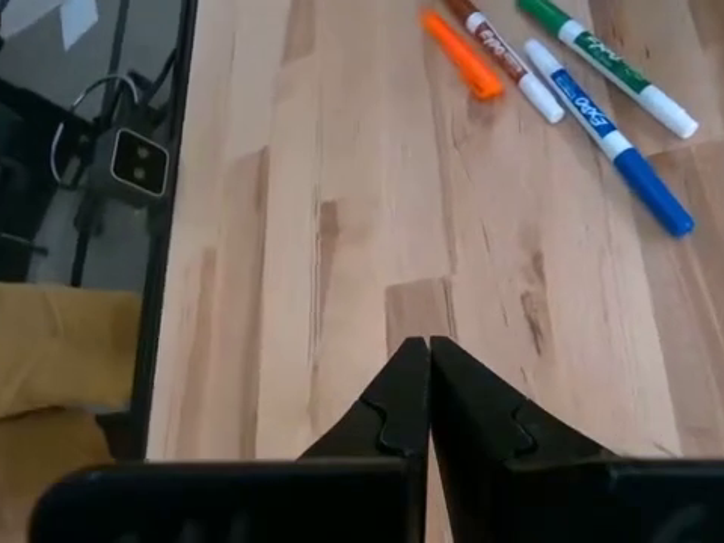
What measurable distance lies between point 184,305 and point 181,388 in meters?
0.058

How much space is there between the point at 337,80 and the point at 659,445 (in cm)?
28.7

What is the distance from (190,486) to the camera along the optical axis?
35 mm

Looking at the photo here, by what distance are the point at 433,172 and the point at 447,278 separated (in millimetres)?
65

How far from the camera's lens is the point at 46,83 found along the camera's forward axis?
237.7 centimetres

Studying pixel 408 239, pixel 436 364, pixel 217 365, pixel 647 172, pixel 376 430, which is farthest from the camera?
pixel 217 365

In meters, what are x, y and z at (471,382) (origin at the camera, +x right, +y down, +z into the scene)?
(0.018, 0.018, 0.079)

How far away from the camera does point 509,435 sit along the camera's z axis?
6.2 centimetres

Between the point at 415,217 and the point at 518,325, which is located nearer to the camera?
the point at 518,325

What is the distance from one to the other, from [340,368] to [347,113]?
0.167m

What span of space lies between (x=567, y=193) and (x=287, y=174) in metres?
0.185

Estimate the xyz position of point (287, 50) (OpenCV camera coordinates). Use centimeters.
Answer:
(-5.7, -16.9, 37.5)

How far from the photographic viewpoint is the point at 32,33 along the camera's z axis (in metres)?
2.622

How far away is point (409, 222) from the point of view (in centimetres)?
28.0

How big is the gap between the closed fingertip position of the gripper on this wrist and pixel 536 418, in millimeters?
43

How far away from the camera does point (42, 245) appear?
2.042 meters

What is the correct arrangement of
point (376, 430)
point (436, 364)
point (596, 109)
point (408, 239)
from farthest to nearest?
point (408, 239)
point (596, 109)
point (436, 364)
point (376, 430)

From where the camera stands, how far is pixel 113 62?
2.122 m

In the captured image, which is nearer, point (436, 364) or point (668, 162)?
point (436, 364)

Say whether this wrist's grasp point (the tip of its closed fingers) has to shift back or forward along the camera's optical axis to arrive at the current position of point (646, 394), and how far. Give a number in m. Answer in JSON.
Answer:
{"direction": "forward", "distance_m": 0.092}

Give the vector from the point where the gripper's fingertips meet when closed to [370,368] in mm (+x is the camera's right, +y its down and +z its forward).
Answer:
(-11, 34, 158)

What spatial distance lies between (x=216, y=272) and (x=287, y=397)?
0.360 ft

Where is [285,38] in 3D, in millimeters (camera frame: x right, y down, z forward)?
(-58, -180, 380)

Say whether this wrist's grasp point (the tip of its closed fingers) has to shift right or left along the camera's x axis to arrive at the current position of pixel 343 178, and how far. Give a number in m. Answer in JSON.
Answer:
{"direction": "left", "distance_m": 0.027}

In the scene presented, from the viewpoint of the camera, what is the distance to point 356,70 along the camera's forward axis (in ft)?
1.094

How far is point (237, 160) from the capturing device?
367 mm
